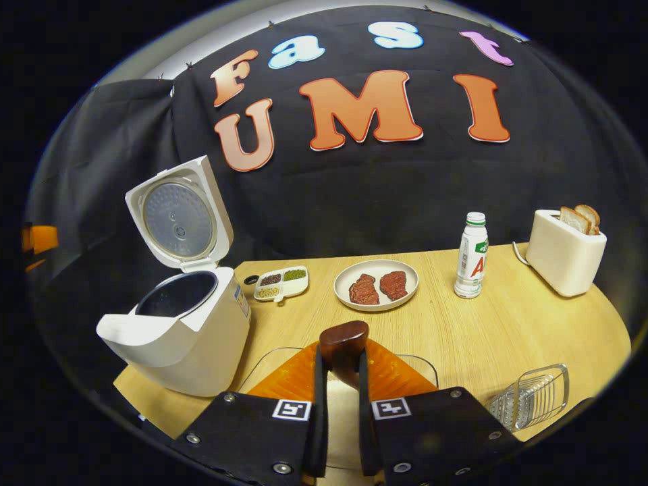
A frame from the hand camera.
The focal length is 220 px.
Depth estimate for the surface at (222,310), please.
Depth: 319 millimetres.
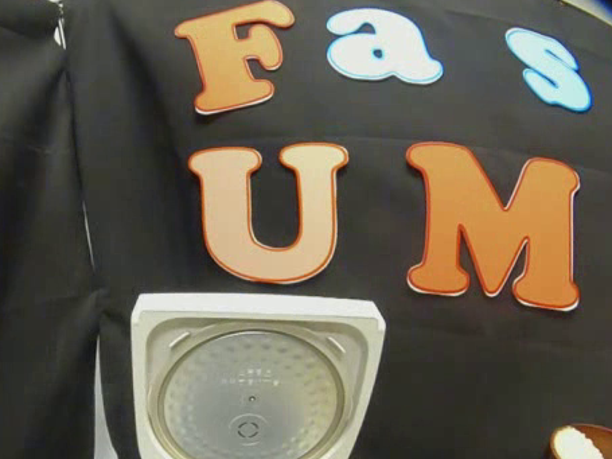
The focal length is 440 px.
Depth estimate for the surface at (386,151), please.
Depth: 822 millimetres.
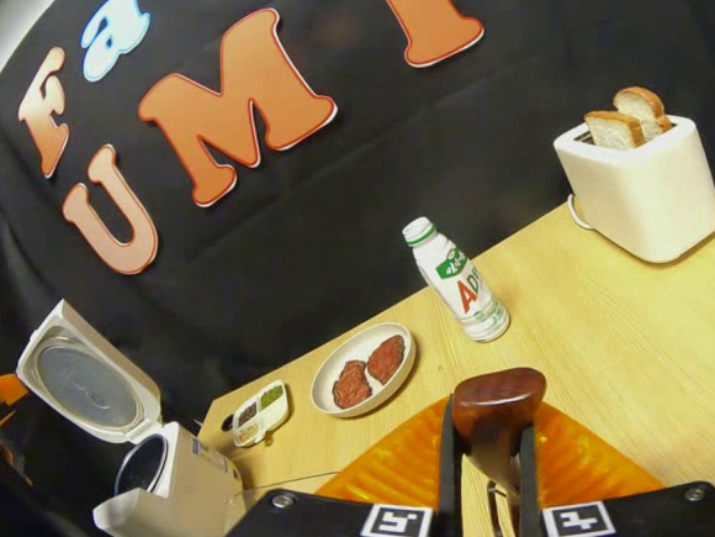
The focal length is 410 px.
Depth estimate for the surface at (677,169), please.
Depth: 284 millimetres.
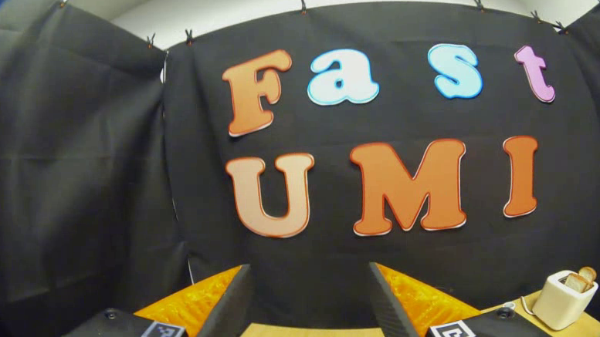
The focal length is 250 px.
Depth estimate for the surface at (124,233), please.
Depth: 644 millimetres.
